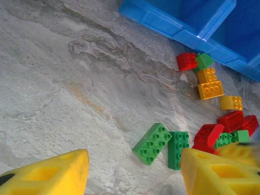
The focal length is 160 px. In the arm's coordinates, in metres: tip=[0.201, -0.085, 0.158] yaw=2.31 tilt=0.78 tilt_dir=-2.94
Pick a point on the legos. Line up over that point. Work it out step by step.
Legos: pixel (210, 89)
Where the gripper would land: (86, 141)
Error right in the image: about 0.242 m
Error up in the image: about 0.098 m
Image right, in the arm's axes = (cos(yaw), sin(yaw)) = (cos(2.31), sin(2.31)) = (-0.674, 0.739)
Image up, in the arm's axes = (-sin(yaw), cos(yaw)) = (-0.739, -0.674)
Move = error right * image right + error up * image up = 0.242 * (-0.674, 0.739) + 0.098 * (-0.739, -0.674) = (-0.236, 0.113) m
Goal = tip + move = (0.201, -0.085) + (-0.236, 0.113) = (-0.035, 0.028) m
Distance to move = sqrt((-0.236)^2 + 0.113^2) = 0.262 m
Lined up to begin with (within 0.02 m)? 0.262 >= 0.02, so no
